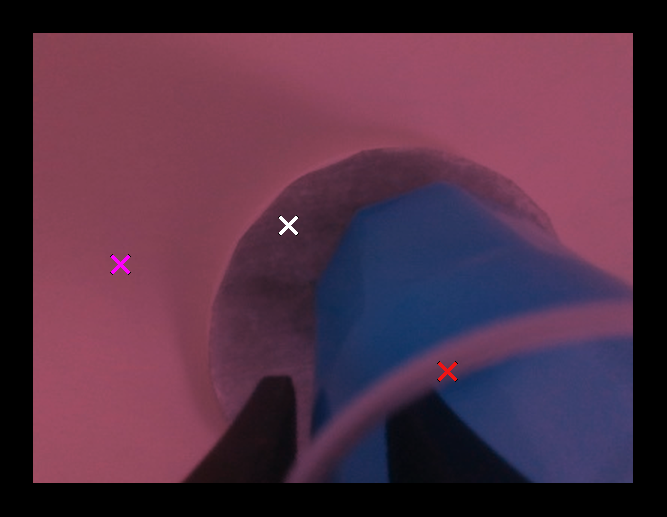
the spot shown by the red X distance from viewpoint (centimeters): 15.5
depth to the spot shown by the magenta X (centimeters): 15.7
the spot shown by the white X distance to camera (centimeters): 16.3
